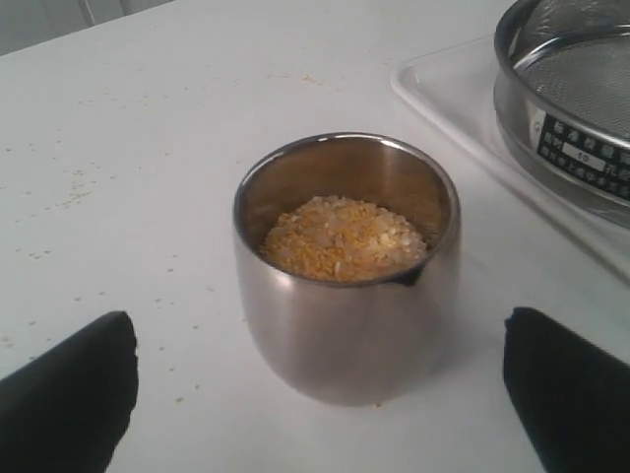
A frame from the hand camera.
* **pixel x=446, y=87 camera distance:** 32.6 cm
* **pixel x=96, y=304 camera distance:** 21.9 cm
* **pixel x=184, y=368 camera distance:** 19.4 cm
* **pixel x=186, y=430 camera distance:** 17.6 cm
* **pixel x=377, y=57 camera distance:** 36.8 cm
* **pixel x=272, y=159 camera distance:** 16.4 cm
